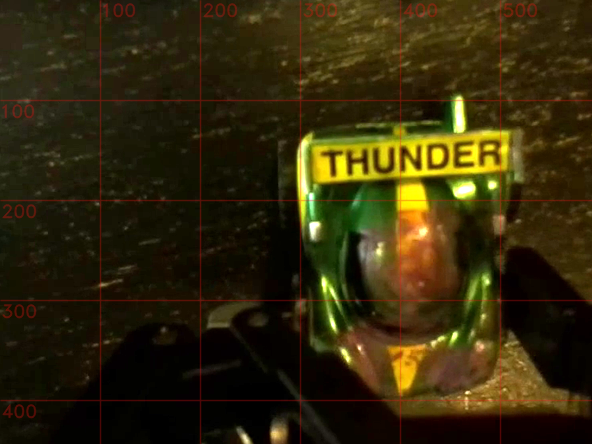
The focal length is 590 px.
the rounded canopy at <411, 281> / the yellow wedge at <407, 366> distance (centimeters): 2.3
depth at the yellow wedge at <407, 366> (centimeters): 15.3
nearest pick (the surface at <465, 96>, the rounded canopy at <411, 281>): rounded canopy at <411, 281>
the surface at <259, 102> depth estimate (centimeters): 17.7
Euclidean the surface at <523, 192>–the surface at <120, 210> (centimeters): 12.6
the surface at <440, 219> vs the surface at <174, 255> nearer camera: surface at <440, 219>
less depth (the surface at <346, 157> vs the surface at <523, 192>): surface at <346, 157>
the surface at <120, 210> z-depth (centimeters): 18.1
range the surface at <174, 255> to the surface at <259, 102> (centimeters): 5.4
